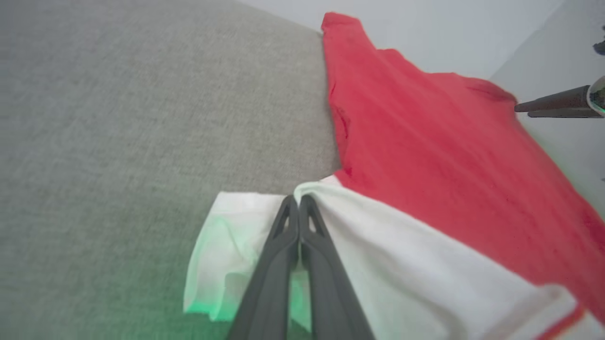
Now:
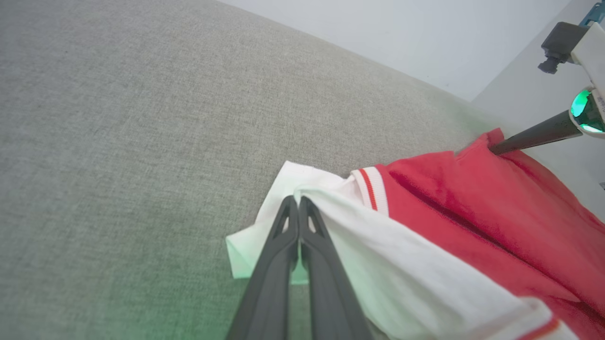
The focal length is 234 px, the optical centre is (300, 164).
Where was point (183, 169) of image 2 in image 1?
[132, 179]
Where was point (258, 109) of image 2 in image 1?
[230, 107]
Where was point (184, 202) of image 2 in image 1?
[130, 220]
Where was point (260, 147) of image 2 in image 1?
[228, 151]
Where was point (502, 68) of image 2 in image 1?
[503, 60]
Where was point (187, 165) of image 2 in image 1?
[137, 173]
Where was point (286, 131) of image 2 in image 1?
[260, 132]
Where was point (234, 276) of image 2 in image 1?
[185, 308]
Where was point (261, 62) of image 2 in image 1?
[238, 53]
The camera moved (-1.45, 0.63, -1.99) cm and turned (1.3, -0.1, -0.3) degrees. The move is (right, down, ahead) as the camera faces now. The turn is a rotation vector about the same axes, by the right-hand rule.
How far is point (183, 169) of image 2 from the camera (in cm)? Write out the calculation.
Same point in image 1: (132, 179)
Lens distortion: small
With the camera's turn undone = (132, 179) rotated by (-1.3, 0.1, 0.3) degrees = (132, 183)
Shift in x = 132 - 183 = -51 px
Pixels from centre = 132 - 300 = -168 px
Depth = (focal length · move right - pixels from centre · move ahead) / shift = (234 · (-1.45) - (-168) · (-1.99)) / (-51) = (-339.3 - 334.32) / (-51) = -673.62 / (-51) = 13.2 cm
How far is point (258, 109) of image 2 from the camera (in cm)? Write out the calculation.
Same point in image 1: (230, 107)
Lens distortion: small
With the camera's turn undone = (230, 107) rotated by (-1.3, 0.1, 0.3) degrees = (231, 112)
Shift in x = 231 - 258 = -27 px
Pixels from centre = 231 - 300 = -69 px
Depth = (focal length · move right - pixels from centre · move ahead) / shift = (234 · (-1.45) - (-69) · (-1.99)) / (-27) = (-339.3 - 137.31) / (-27) = -476.61 / (-27) = 17.7 cm
